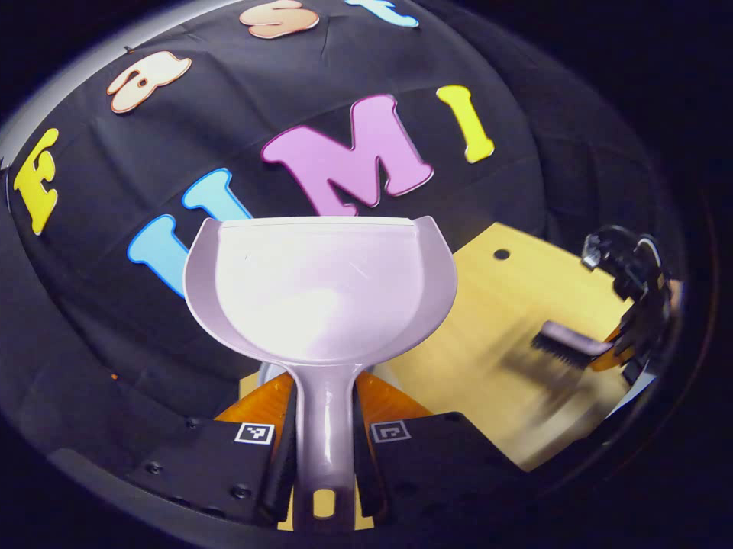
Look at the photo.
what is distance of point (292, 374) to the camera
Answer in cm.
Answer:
10.3 cm
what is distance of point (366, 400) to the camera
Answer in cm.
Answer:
9.6 cm
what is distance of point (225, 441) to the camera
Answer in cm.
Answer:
5.2 cm
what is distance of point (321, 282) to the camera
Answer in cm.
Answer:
15.2 cm
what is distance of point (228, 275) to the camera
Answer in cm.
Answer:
14.2 cm
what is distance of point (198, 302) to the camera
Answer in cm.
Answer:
11.4 cm
